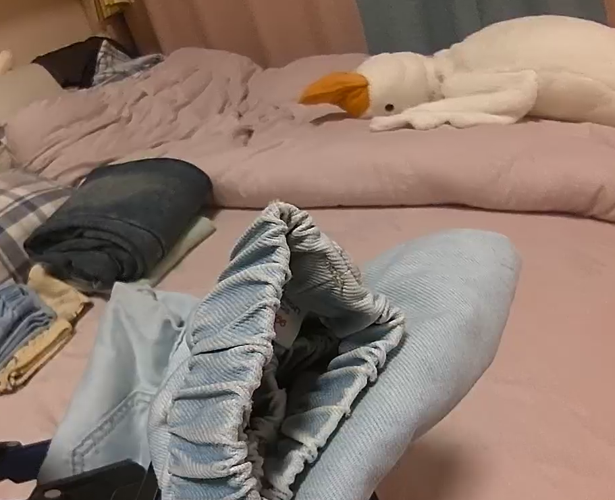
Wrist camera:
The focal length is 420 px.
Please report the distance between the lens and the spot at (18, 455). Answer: 13.9 cm.
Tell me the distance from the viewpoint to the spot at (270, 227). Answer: 8.5 cm.
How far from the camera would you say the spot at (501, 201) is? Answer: 43.2 cm.
